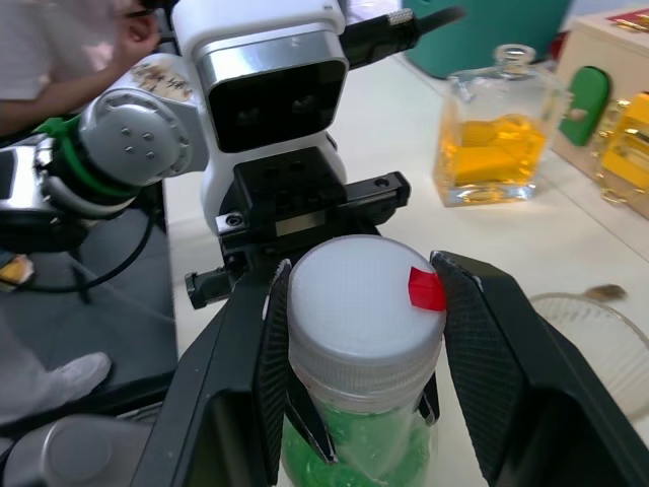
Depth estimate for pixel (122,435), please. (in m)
0.387
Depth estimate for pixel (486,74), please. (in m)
0.347
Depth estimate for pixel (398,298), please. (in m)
0.089
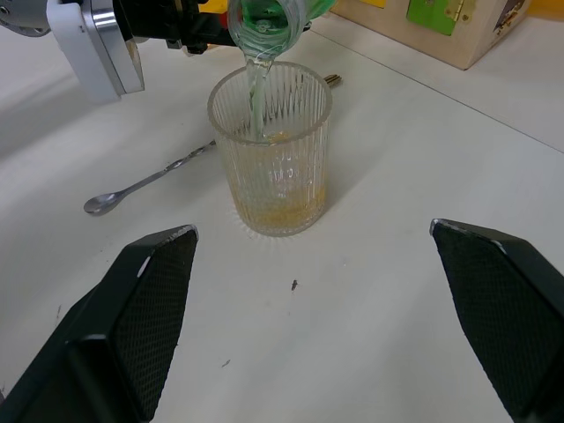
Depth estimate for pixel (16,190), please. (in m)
0.281
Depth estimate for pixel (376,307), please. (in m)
0.215
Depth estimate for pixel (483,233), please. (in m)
0.080
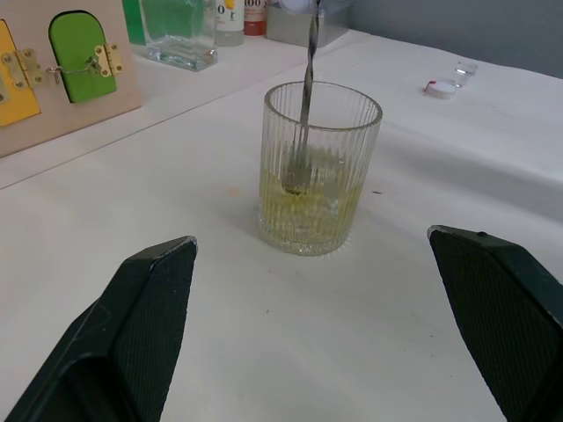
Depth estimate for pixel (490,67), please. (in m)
0.599
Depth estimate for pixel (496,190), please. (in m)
0.311
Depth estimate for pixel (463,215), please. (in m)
0.280
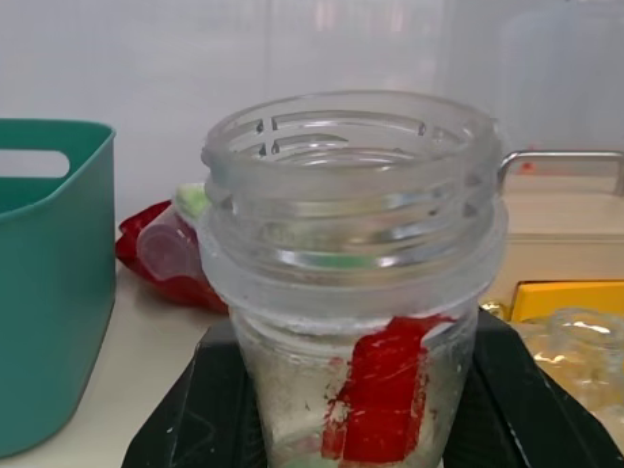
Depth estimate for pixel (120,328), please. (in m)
0.448
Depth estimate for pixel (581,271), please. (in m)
0.330
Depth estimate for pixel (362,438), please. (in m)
0.064
